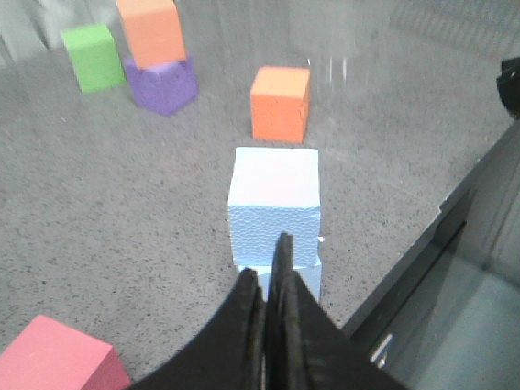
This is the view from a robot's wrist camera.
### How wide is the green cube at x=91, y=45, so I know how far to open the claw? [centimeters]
Roughly 5.9 centimeters

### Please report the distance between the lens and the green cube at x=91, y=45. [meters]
Roughly 0.586 meters

